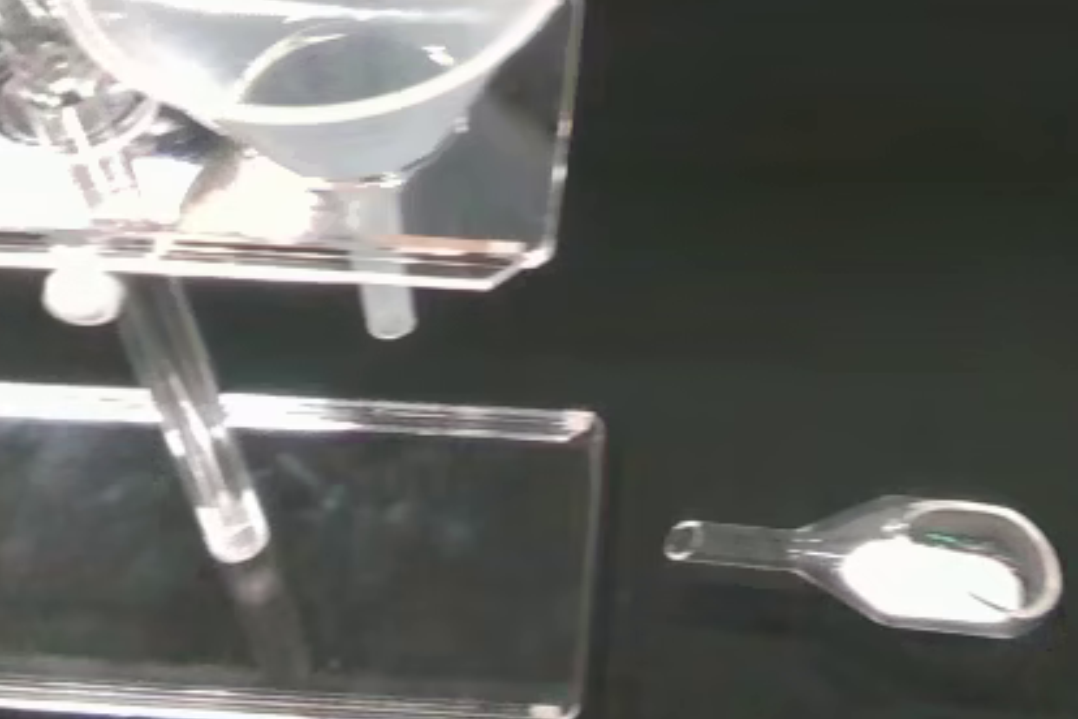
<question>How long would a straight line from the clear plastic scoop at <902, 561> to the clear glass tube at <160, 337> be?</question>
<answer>around 8.2 inches</answer>
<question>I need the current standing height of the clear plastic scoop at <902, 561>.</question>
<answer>around 0.9 inches</answer>
